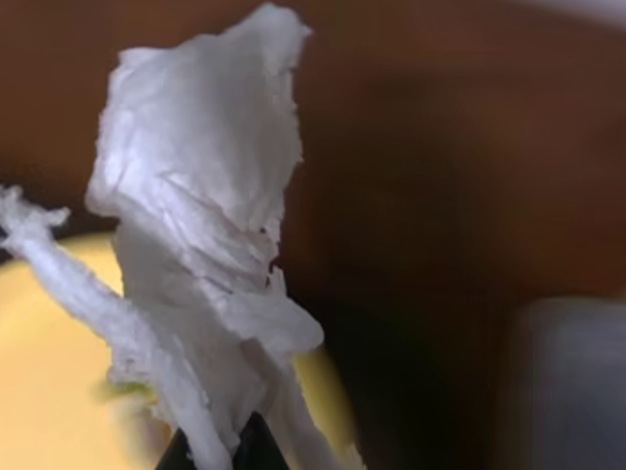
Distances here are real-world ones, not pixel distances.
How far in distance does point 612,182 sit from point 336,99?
157 mm

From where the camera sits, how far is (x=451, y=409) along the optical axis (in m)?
0.277

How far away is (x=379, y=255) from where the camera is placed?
0.298 m

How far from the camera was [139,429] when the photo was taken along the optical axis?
23.5cm

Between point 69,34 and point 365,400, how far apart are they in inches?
9.57

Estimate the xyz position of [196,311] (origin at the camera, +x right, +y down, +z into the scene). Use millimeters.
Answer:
(-19, 12, 93)

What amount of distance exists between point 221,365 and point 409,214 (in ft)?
0.763

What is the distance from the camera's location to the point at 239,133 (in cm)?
10.6

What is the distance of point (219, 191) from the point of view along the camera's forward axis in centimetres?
10.0

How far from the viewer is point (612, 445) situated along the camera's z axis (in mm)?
286

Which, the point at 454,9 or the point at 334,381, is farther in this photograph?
the point at 454,9

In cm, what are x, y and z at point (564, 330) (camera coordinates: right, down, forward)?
(11.9, 4.7, 30.3)

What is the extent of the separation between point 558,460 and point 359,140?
0.586 feet

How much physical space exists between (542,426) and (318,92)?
0.198 m

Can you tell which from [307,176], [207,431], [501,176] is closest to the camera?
[207,431]

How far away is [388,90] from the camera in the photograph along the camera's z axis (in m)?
0.336

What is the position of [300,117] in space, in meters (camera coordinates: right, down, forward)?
(-0.008, -0.063, 0.317)

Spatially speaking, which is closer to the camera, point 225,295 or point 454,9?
point 225,295

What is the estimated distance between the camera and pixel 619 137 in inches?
14.21

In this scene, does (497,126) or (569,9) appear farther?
(569,9)

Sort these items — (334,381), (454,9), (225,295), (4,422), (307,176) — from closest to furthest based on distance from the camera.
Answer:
1. (225,295)
2. (4,422)
3. (334,381)
4. (307,176)
5. (454,9)

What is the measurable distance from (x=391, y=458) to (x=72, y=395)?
14.2cm

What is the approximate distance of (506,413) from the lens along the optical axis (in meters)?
0.282
